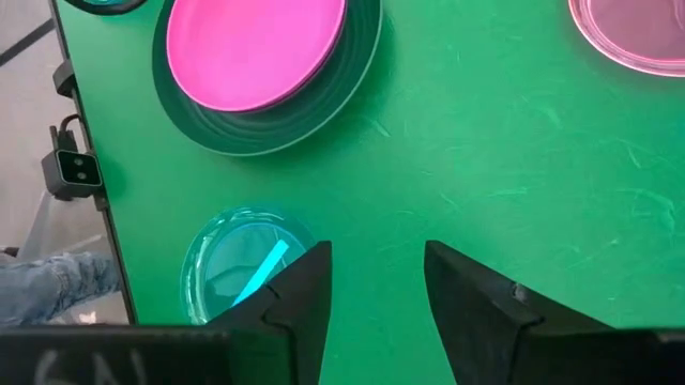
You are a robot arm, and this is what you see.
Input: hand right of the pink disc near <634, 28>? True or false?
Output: False.
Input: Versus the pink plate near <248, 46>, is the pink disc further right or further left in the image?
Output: Right.
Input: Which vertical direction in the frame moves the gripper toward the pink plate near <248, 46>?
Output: Up.
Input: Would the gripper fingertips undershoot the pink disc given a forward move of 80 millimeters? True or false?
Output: True.
